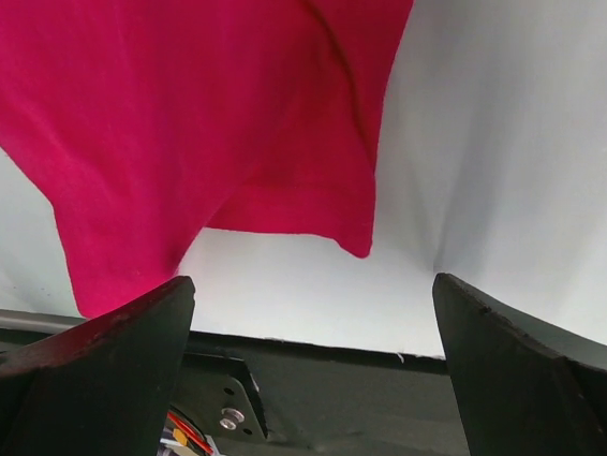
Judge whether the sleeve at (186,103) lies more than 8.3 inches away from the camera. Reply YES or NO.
NO

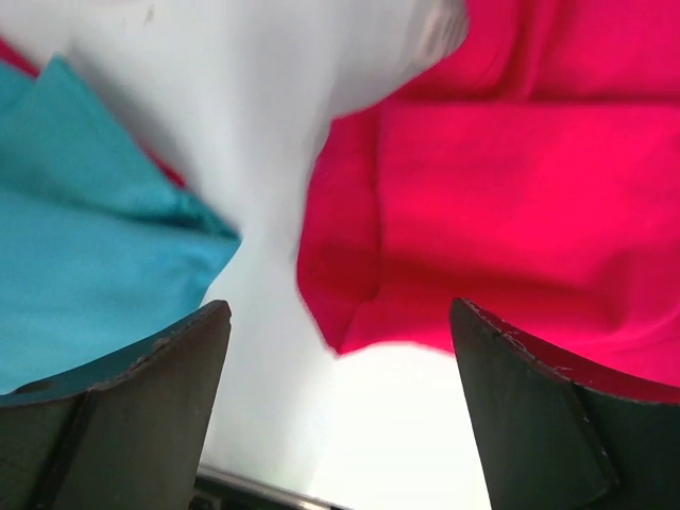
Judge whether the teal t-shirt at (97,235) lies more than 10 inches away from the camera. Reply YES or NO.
NO

